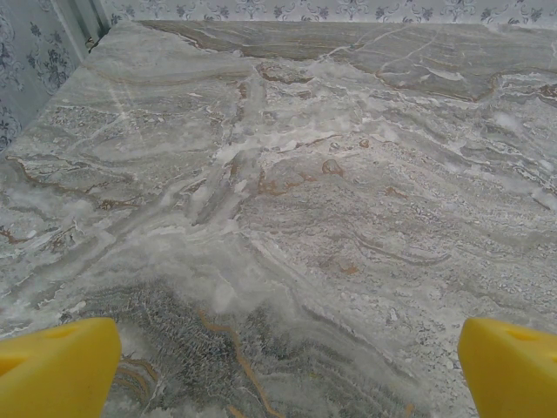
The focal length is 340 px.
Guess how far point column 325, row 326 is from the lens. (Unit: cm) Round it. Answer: 16 centimetres.
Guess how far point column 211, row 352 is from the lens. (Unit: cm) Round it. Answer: 15 centimetres.
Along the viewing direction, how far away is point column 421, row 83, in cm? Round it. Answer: 29 centimetres.
